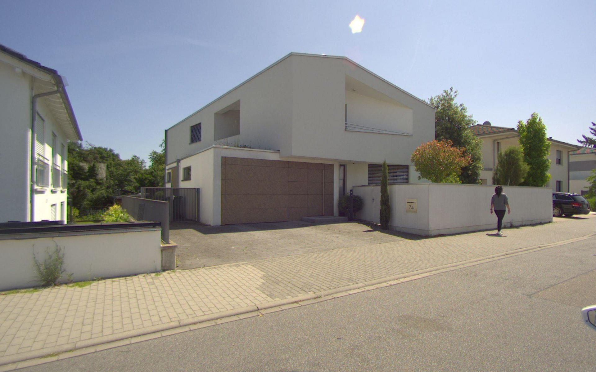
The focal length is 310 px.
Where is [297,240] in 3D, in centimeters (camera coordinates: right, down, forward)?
(-8, 144, 883)

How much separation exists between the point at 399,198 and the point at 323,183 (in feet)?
12.9

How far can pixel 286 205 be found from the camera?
1309 centimetres

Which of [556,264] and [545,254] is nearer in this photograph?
[556,264]

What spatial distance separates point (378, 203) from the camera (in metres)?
11.8

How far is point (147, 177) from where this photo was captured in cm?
3528

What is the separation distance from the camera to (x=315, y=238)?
9.04 meters

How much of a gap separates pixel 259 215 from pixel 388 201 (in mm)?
5151

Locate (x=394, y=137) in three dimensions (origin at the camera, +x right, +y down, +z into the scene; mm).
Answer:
(4862, -2522, 15717)

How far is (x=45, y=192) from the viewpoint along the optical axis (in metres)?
10.8

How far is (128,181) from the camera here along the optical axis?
36303 millimetres

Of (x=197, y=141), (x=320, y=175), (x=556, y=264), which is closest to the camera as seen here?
(x=556, y=264)

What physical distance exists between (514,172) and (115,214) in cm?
1841

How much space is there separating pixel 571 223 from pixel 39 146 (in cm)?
2164

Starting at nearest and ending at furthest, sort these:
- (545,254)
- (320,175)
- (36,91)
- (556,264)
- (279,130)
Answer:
(556,264) → (545,254) → (36,91) → (279,130) → (320,175)

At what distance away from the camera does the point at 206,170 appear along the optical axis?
11.9 m

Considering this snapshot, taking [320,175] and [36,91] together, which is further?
[320,175]

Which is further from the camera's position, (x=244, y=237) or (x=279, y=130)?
(x=279, y=130)

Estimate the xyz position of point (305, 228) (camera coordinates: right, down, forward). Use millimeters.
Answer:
(172, 1382, 10767)

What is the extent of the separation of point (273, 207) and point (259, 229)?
230 cm

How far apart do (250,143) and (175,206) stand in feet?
14.3

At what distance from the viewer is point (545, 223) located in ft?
46.1

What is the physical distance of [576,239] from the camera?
970 cm
